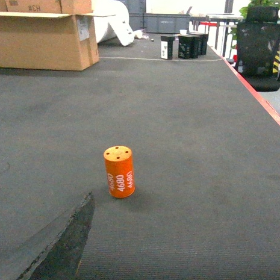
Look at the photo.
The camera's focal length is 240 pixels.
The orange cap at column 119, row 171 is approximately 0.043 meters in width.
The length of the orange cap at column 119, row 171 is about 0.091 meters.
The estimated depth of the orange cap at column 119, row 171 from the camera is 0.387 meters.
